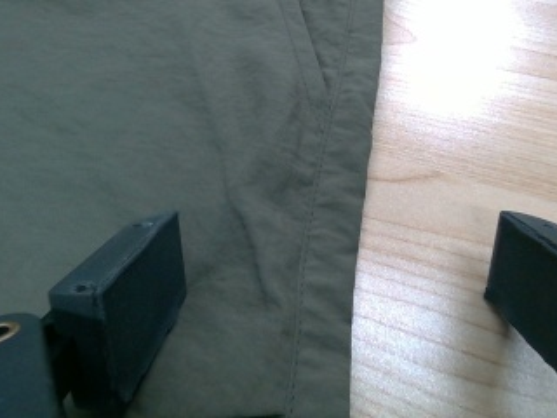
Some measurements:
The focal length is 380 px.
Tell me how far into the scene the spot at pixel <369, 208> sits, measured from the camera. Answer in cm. Approx. 11.1 centimetres.
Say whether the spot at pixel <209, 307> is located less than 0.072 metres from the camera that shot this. Nope.
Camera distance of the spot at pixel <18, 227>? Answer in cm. Approx. 11.7 centimetres.
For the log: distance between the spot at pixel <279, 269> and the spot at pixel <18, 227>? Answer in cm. Approx. 7.9 centimetres.
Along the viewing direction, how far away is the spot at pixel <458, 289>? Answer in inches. Approx. 3.8 inches.
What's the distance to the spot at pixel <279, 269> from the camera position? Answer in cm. Approx. 10.2 centimetres.
